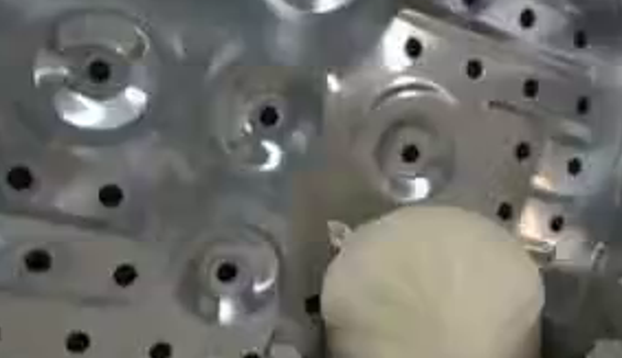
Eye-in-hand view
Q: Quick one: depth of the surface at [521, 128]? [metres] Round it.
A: about 0.25 m
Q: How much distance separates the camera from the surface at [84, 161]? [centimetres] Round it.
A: about 22 cm
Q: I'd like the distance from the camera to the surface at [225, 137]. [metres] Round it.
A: about 0.22 m
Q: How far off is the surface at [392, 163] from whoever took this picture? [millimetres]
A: about 238 mm
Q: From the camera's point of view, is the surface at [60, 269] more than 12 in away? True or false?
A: false
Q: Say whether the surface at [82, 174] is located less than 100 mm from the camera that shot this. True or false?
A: false
